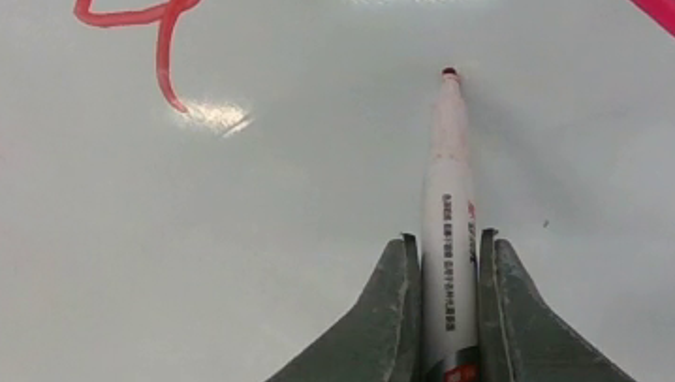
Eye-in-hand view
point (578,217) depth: 18.3 cm.
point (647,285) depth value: 18.4 cm.
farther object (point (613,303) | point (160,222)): Point (160,222).
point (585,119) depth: 17.3 cm.
